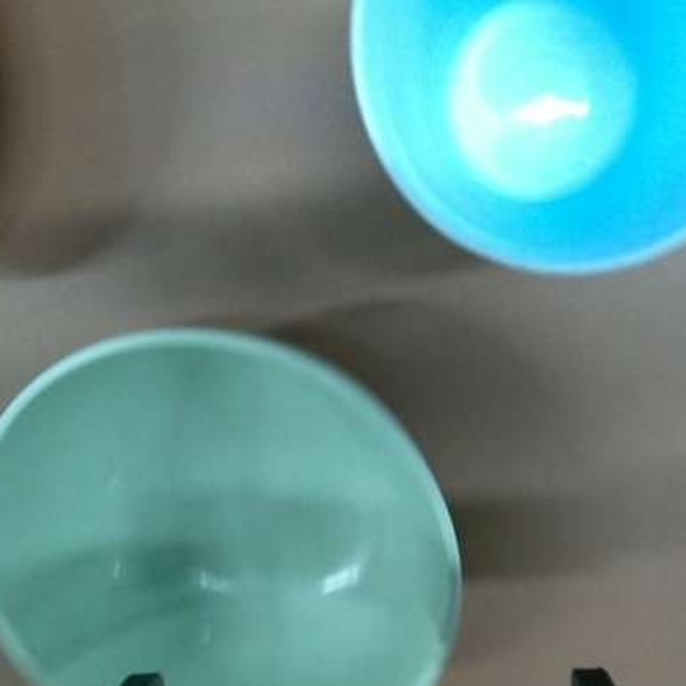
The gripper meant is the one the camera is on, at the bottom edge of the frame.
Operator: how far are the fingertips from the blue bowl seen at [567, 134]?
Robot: 5.9 inches
